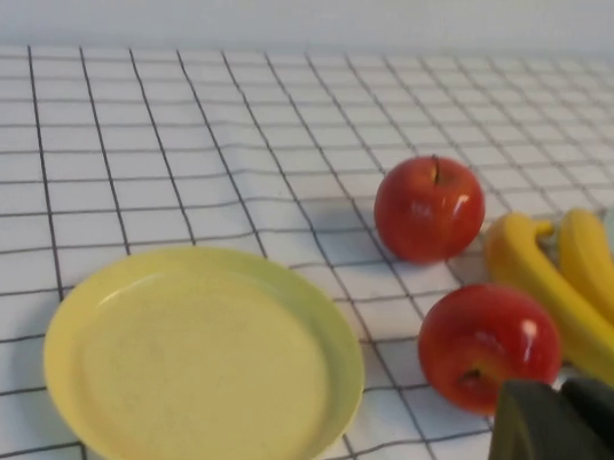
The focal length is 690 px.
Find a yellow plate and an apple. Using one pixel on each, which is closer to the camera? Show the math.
Yellow plate: pixel (202, 365), depth ≈ 40.4 cm
Apple: pixel (431, 205), depth ≈ 46.5 cm
Compare the depths: 40.4 < 46.5
Answer: yellow plate
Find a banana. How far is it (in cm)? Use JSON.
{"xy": [588, 268], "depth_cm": 47.1}
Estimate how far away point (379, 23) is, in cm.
73.5
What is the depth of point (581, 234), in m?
0.495
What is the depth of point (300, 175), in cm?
55.4
